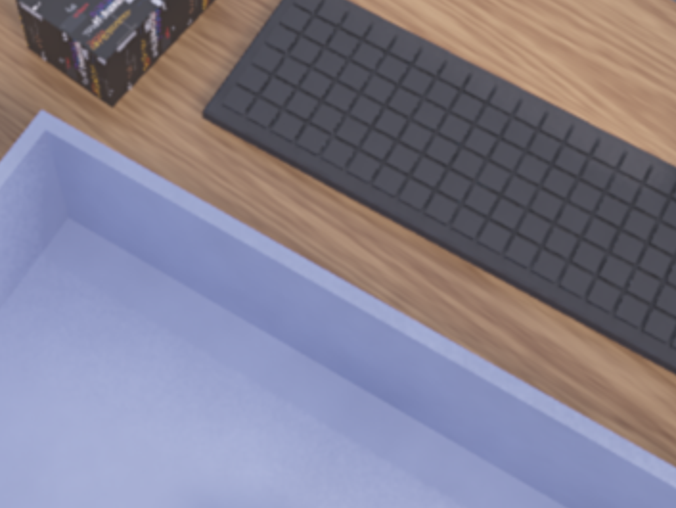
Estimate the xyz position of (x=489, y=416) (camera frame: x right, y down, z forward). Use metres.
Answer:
(0.082, 0.088, 0.651)

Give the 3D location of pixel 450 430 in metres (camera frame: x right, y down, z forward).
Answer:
(0.066, 0.103, 0.701)

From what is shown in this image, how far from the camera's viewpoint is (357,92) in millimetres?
792

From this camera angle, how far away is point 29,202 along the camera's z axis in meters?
0.673

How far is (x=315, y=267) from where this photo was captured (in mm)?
624

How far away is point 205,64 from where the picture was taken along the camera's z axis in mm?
805

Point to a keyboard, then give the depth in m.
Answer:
(495, 177), 0.773 m

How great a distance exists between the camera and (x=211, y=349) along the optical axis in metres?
0.723

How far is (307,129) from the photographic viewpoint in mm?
774

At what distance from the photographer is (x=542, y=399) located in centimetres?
60.9

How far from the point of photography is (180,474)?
2.268ft
